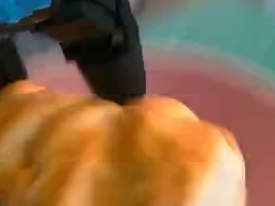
1. From where this photo was taken, how far away is pixel (x=161, y=38)?
Pixel (x=161, y=38) sits about 44.1 centimeters away.
2. If I'm looking through this camera, how far away is pixel (x=220, y=44)?
That's 42.2 centimeters.
3. Determine whether pixel (x=159, y=30) is positioned at a distance of less than 24 centimeters from the camera. Return a boolean.
false
4. Not the pixel distance, the real one: how far is pixel (x=159, y=30) from pixel (x=161, y=38)?
Estimated: 1.7 centimeters.
5. Need depth of pixel (x=182, y=20) from the camera.
I'd say 46.4 centimeters.
6. In terms of distance from the camera, does pixel (x=176, y=72) exceed pixel (x=245, y=19)? Return a boolean.
false
7. For this image, determine the depth of pixel (x=245, y=53).
Maybe 40.4 centimeters.
